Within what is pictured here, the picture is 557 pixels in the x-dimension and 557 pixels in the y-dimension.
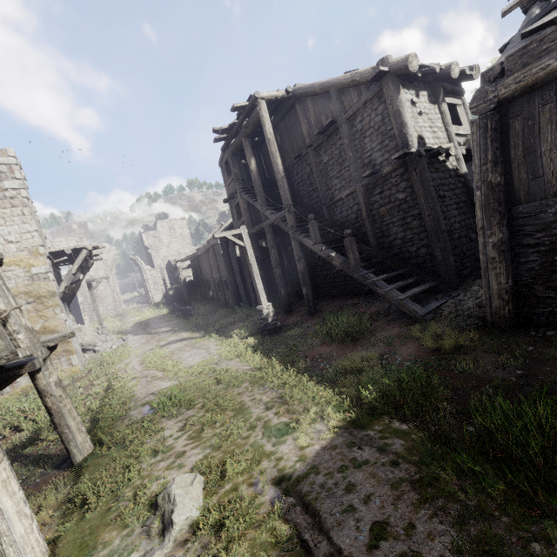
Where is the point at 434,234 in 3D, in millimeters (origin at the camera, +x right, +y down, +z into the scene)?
(5329, -1499, 9500)

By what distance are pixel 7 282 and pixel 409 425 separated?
16862 millimetres

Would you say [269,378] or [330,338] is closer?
[269,378]

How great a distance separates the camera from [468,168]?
20.5 m

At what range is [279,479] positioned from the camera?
371 cm

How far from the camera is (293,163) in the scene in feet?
50.1

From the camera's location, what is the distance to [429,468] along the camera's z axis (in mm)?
3107

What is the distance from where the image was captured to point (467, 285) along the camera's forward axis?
363 inches

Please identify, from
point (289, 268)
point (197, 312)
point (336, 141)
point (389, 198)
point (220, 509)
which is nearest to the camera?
point (220, 509)

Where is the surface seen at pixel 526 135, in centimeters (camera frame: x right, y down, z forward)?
(480, -277, 538)

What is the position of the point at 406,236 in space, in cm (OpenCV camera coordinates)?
(485, -161, 1059)

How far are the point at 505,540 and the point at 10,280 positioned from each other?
700 inches

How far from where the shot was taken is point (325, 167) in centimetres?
1336

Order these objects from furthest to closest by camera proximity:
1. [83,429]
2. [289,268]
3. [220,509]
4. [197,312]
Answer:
[197,312], [289,268], [83,429], [220,509]

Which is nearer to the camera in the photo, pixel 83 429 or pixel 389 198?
pixel 83 429

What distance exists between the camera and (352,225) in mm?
12703

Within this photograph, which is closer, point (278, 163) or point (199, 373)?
point (199, 373)

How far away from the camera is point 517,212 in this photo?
225 inches

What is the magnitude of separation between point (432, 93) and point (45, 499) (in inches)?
628

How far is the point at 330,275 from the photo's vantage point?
1492 cm

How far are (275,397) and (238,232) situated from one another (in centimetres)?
776

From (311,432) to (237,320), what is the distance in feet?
39.9

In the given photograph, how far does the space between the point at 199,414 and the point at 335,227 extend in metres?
10.1
